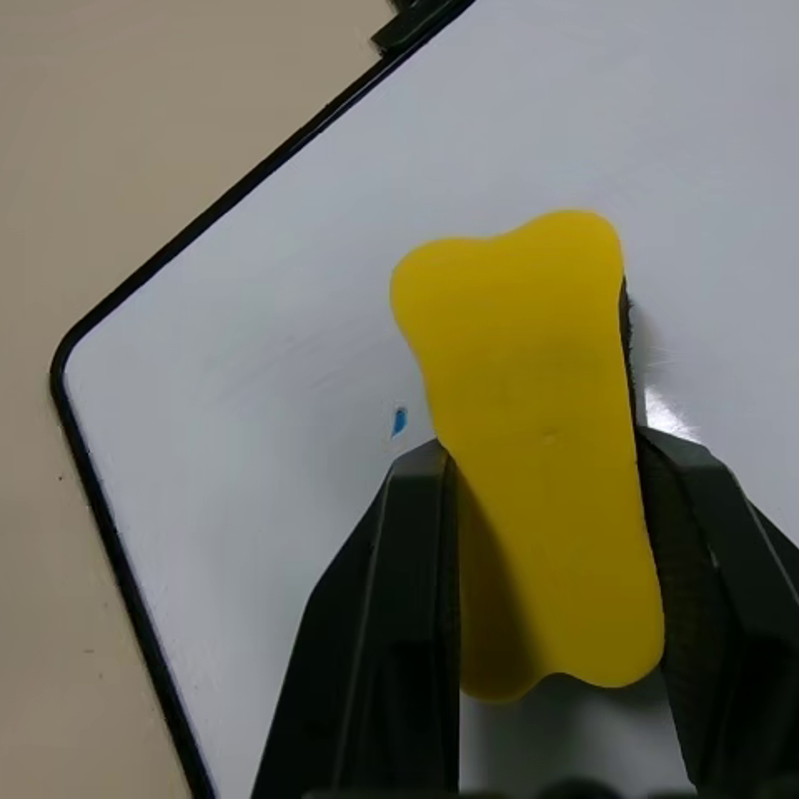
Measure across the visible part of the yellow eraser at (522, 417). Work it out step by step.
Physical size ≈ 6.0 cm
Edge pixels: (501, 235), (553, 672)
Apparent size = √((553 - 501)² + (672 - 235)²) = 440 px
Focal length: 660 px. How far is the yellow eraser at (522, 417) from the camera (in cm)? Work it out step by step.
Depth = focal length · physical size / apparent size = 660 · 6.0 / 440 = 9.0 cm
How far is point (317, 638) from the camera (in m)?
0.063
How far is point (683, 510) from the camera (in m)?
0.077
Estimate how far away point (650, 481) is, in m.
0.089
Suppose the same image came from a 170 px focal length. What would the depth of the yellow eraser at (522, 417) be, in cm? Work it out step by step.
Depth = focal length · physical size / apparent size = 170 · 6.0 / 440 = 2.3 cm
